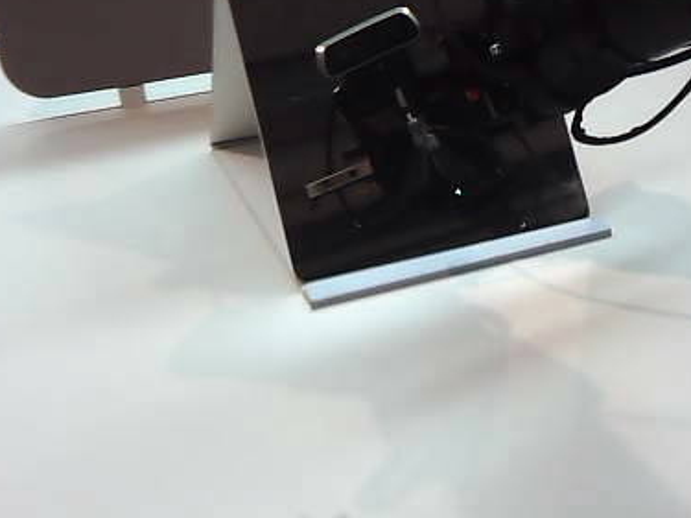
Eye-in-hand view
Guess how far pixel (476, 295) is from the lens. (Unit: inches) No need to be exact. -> Approx. 17 inches.
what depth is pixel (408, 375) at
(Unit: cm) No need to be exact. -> Approx. 38 centimetres.
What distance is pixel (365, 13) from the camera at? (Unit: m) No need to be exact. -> Approx. 0.47 metres.
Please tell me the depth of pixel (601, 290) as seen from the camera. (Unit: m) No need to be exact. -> Approx. 0.44 metres.
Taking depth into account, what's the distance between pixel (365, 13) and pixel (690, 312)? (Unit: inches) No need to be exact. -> Approx. 9 inches.
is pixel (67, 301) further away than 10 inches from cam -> Yes.
